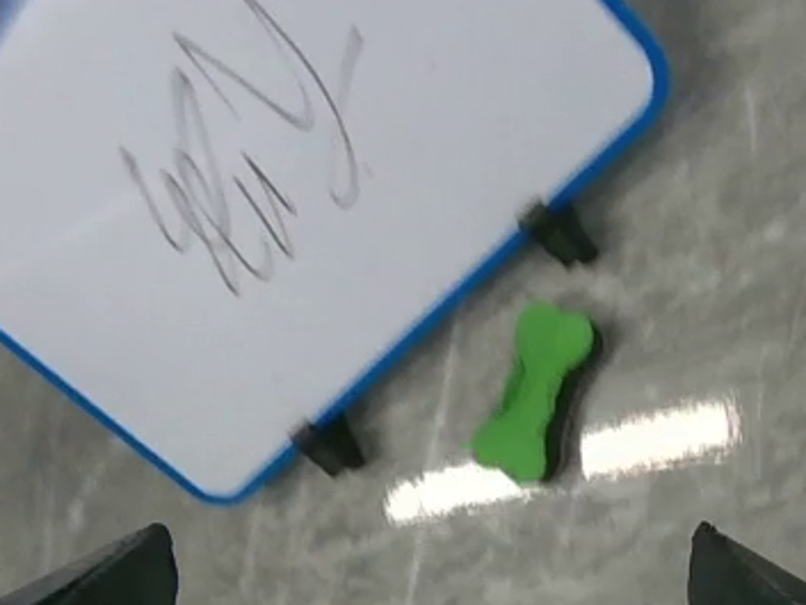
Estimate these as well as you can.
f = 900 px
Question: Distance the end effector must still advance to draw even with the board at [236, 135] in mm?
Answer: 246 mm.

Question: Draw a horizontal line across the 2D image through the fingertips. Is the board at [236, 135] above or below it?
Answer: Above.

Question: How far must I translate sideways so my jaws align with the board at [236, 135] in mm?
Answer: Left 88 mm.

